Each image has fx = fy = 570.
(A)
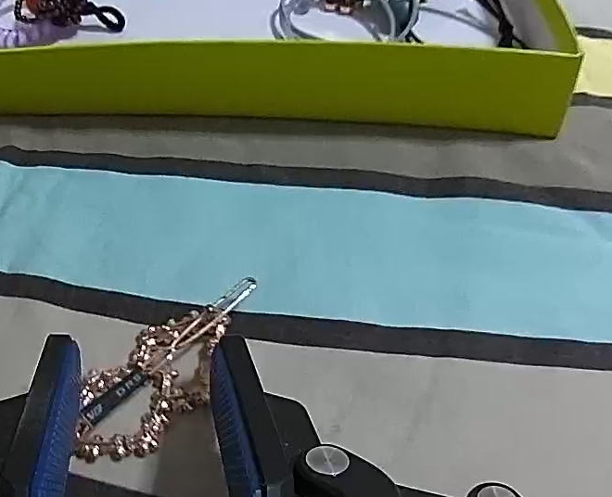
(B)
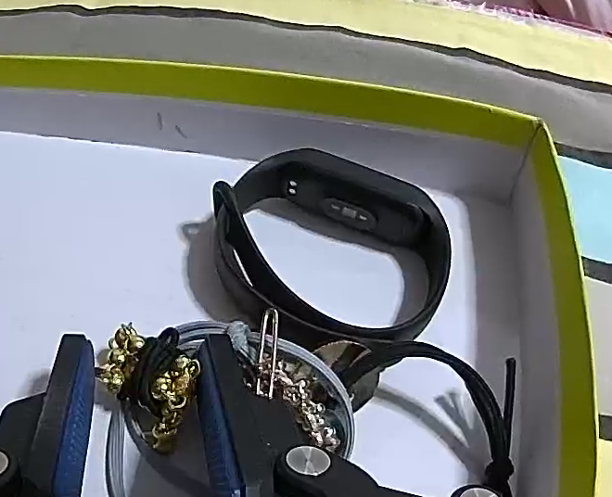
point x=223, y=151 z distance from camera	0.181m
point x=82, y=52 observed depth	0.222m
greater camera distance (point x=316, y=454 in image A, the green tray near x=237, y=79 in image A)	the green tray near x=237, y=79 in image A
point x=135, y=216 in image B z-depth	0.165m
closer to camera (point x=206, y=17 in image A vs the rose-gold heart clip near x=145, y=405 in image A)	the rose-gold heart clip near x=145, y=405 in image A
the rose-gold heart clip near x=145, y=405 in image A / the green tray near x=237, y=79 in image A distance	0.103m
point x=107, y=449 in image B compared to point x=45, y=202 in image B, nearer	point x=107, y=449 in image B
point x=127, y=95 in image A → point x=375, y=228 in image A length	0.094m
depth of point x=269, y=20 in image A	0.223m
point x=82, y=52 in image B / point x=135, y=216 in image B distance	0.105m
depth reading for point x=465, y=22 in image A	0.221m
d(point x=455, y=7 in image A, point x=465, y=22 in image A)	0.012m
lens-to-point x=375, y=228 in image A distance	0.163m
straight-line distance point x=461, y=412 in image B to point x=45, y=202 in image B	0.137m
